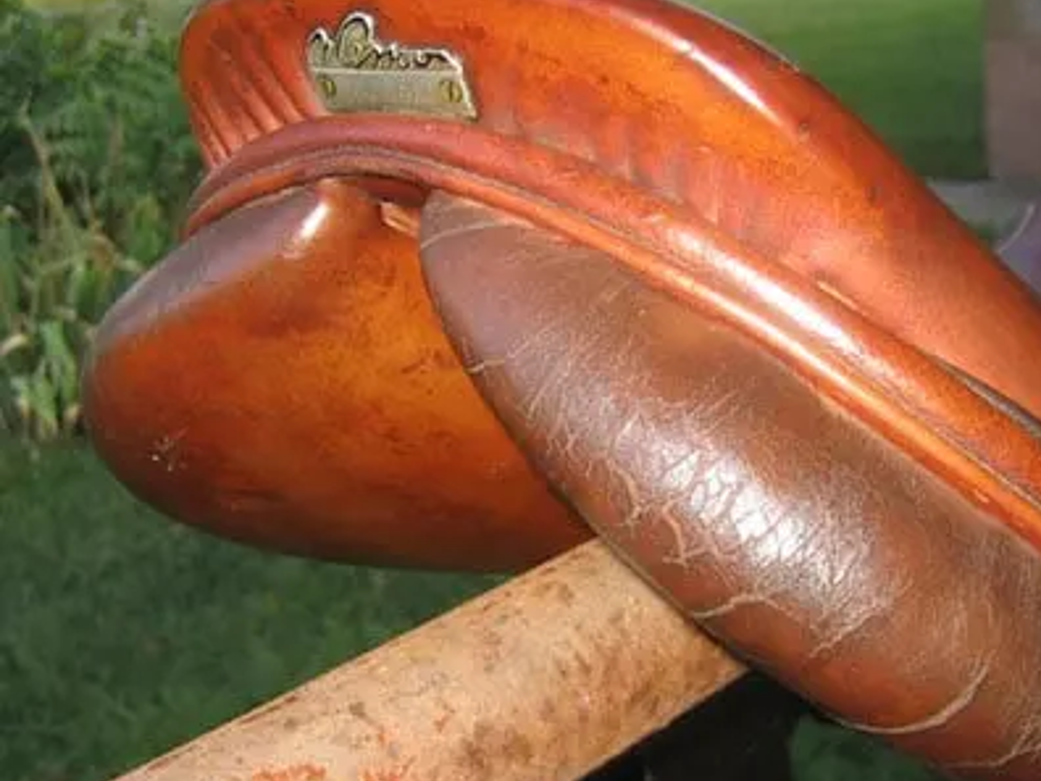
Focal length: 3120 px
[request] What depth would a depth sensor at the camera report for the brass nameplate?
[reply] Estimated at 930 millimeters.
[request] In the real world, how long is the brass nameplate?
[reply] It's about 52 millimeters long.
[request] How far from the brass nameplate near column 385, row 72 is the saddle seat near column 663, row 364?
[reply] About 136 millimeters.
